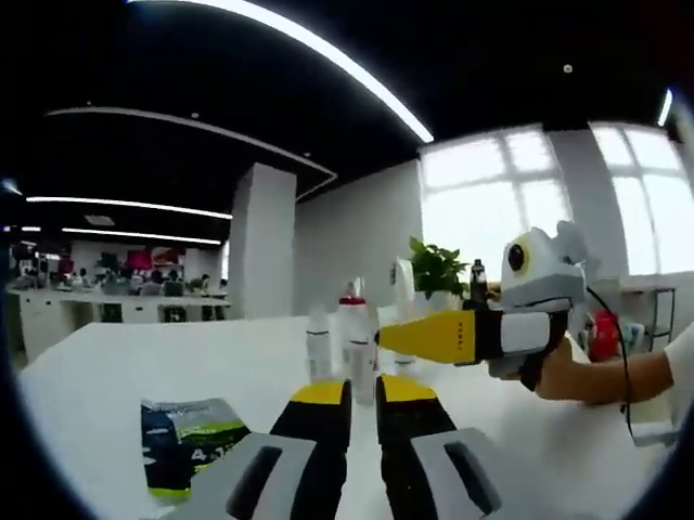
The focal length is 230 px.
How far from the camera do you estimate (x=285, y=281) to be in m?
2.83

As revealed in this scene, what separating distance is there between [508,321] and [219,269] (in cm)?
553.2

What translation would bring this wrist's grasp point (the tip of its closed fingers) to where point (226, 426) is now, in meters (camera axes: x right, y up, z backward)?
(-0.135, -0.109, -0.045)

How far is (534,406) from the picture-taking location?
178 millimetres

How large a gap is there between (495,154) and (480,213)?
29.12 inches

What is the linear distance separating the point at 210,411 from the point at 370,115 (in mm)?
2676

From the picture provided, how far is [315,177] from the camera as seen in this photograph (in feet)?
10.76

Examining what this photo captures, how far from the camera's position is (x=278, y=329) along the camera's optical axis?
770 mm

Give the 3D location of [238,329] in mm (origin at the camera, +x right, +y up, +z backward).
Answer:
(-426, -201, -716)

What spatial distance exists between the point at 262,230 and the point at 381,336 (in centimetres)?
282.8

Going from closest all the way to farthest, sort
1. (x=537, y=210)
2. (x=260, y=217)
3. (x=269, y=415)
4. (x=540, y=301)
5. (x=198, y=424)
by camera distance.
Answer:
1. (x=540, y=301)
2. (x=198, y=424)
3. (x=269, y=415)
4. (x=537, y=210)
5. (x=260, y=217)

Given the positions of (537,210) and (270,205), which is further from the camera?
(270,205)

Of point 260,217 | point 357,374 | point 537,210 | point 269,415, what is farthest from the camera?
point 260,217

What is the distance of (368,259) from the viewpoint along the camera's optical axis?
292.0cm

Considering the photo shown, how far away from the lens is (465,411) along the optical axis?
0.21 m

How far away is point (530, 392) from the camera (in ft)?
0.70

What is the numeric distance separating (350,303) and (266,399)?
20.7 cm

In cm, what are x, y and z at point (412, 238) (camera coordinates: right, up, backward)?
(26.2, 16.6, -108.7)

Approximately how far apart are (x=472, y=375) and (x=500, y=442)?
19.0 centimetres

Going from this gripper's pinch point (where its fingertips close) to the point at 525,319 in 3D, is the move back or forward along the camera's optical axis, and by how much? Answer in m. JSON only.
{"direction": "back", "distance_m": 0.023}

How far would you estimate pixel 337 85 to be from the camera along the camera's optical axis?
1.62 m

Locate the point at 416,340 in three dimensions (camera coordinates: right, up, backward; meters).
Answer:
(0.029, -0.034, -0.110)

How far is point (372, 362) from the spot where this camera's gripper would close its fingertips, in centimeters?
16.1

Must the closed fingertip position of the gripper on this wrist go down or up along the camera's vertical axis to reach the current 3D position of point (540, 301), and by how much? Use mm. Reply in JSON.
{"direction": "up", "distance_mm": 29}

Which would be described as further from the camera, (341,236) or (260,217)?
(341,236)

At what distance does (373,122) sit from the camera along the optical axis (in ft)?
7.22

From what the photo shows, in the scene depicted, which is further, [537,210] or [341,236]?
[341,236]
